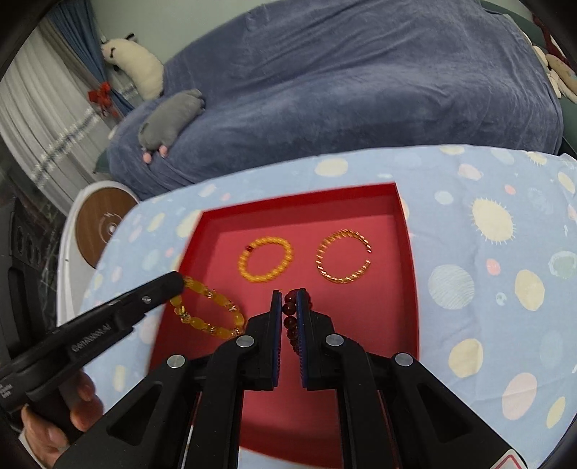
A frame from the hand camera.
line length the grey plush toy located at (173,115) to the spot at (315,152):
748 mm
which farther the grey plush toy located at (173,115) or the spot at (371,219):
the grey plush toy located at (173,115)
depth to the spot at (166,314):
208 mm
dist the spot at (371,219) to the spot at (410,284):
102 mm
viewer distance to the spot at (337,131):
647 mm
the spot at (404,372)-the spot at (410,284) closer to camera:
the spot at (404,372)
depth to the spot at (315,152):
717 mm
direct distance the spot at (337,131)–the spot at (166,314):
682 mm
